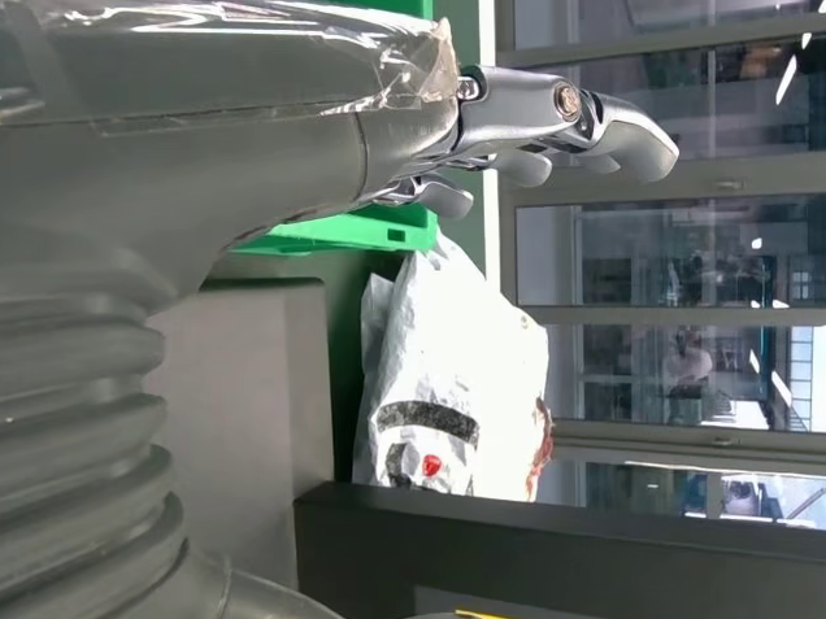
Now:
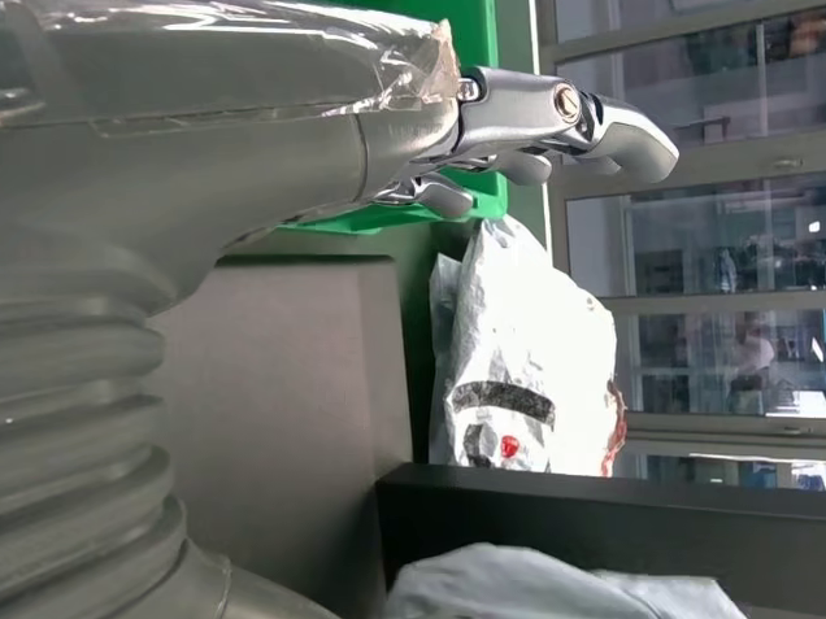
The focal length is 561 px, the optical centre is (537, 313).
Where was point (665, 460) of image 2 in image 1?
[603, 467]
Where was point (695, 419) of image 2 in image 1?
[632, 428]
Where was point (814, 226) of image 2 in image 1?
[757, 243]
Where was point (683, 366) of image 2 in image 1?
[626, 374]
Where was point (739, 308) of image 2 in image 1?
[681, 321]
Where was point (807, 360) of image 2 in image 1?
[744, 371]
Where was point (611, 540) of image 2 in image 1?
[514, 563]
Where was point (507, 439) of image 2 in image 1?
[429, 458]
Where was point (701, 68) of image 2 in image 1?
[657, 83]
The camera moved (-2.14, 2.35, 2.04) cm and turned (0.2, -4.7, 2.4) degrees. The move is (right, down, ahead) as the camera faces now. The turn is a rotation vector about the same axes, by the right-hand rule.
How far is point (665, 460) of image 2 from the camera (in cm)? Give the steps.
Same point in image 1: (603, 467)
Lens distortion: small
With the camera's turn undone = (603, 467) rotated by (-0.2, 4.7, -2.4) degrees = (657, 467)
Parallax in x = 657 - 665 = -8 px, too small to triangulate
Depth ≈ 229.6 cm
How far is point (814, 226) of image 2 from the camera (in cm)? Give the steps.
Same point in image 1: (757, 243)
Lens distortion: small
With the camera's turn undone = (757, 243) rotated by (-0.2, 4.7, -2.4) degrees = (809, 232)
Parallax in y = 232 - 226 = 6 px, too small to triangulate
Depth ≈ 202.6 cm
